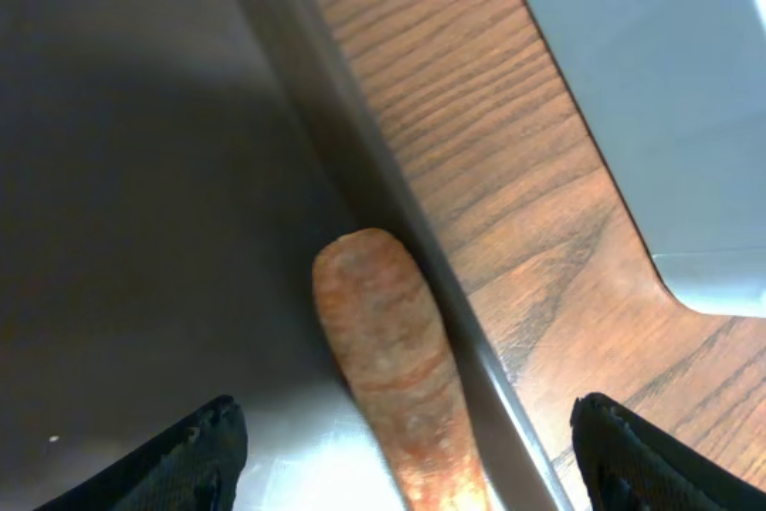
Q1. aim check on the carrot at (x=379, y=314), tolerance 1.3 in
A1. yes

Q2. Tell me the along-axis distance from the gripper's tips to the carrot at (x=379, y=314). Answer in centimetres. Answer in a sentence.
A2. Counting only the direction the gripper points, the carrot at (x=379, y=314) is ahead of the jaw tips by 1.6 cm.

